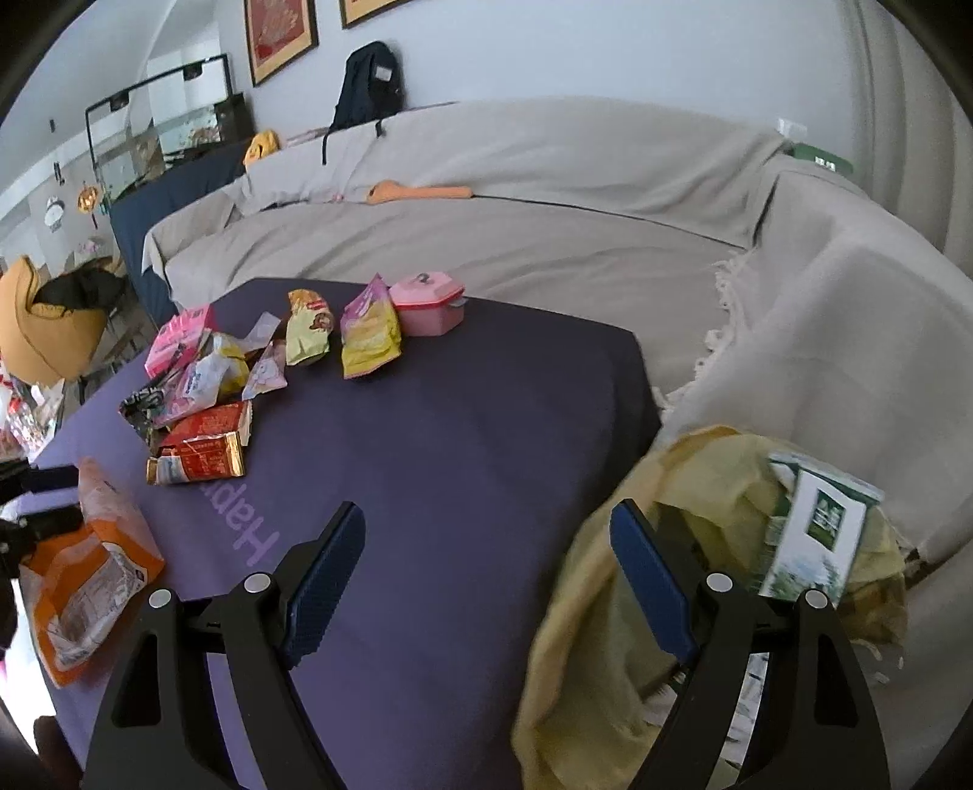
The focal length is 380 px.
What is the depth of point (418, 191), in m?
0.921
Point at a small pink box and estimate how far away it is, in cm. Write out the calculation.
Location: (430, 302)
Edges: (398, 315), (463, 293)
Size in the image = sqrt((463 - 398)^2 + (315 - 293)^2) = 69 px
Physical size: about 5.8 cm
Distance = focal length * physical size / size in the image = 380 * 5.8 / 69 = 31.9 cm
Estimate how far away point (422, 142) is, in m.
0.878
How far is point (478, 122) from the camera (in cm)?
76.7
